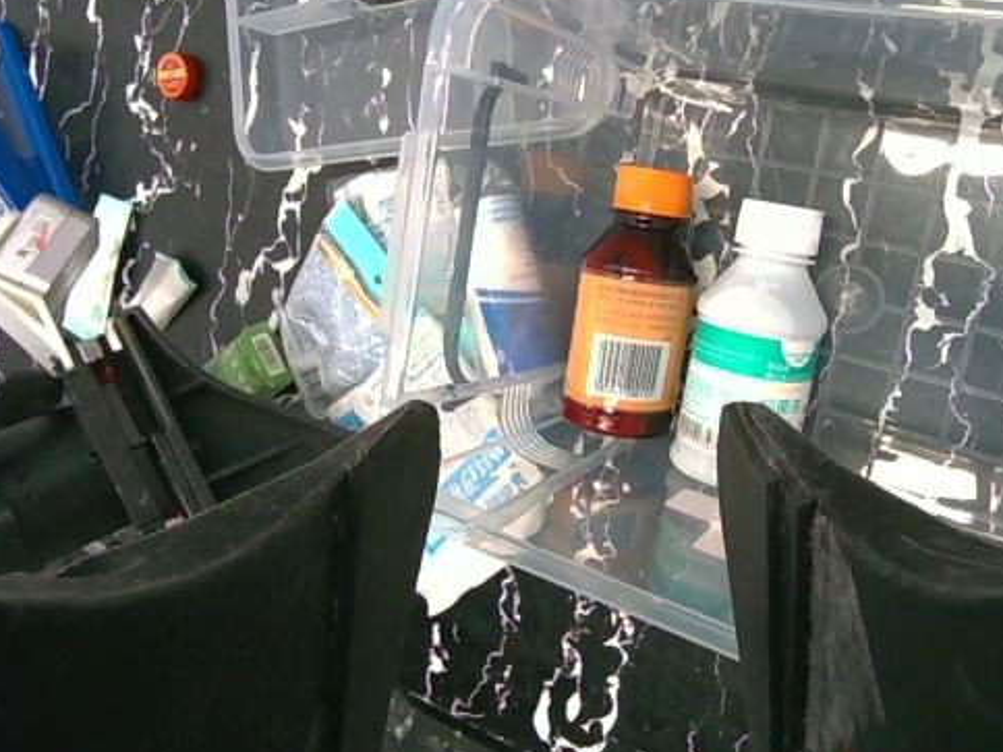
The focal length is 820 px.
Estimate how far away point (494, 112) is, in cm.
25.1
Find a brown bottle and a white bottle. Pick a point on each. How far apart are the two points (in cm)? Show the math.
Brown bottle: at (631, 309), depth ≈ 29.1 cm
White bottle: at (755, 336), depth ≈ 27.1 cm
Offset in the image plane ≈ 4.2 cm
Depth offset = 29.1 - 27.1 = 2.0 cm
Straight-line distance = √(offset in the image plane² + depth offset²) = √(4.2² + 2.0²) = 4.7 cm
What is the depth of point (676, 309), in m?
0.296
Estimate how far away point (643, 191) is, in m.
0.292
